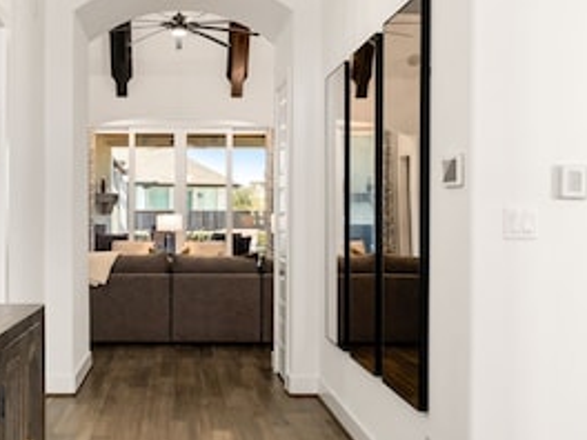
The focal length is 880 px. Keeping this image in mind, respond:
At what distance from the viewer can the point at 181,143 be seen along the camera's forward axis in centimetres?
1294

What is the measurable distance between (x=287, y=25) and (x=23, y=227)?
2440mm

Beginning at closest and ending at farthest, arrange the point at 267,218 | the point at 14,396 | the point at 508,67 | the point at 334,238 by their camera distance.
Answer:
the point at 14,396 → the point at 508,67 → the point at 334,238 → the point at 267,218

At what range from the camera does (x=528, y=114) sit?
10.1 ft

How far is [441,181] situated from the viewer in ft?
11.2

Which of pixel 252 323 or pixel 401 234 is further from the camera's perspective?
pixel 252 323

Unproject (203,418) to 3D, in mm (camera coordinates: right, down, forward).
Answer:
(-541, 1183, 5202)

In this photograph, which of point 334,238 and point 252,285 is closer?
point 334,238

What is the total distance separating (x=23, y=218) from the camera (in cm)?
496

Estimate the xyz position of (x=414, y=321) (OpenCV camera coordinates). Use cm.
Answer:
(48, 41, 368)

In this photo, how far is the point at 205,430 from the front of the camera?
494cm

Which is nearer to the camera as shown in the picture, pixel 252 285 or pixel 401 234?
pixel 401 234

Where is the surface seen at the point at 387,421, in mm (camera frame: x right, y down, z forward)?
(425, 930, 4153)

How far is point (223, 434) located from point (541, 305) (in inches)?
91.9

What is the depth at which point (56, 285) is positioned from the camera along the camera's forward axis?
19.1 ft

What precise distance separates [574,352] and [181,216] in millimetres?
10093

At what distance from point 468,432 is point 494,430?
9 cm

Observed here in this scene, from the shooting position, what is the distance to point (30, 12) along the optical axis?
16.8ft

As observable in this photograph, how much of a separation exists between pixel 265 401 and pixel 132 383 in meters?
1.03

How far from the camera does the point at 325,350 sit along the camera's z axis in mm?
5821

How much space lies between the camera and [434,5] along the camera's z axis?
343 centimetres

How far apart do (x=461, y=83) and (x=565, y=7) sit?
41 cm

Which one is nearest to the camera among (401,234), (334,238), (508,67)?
(508,67)
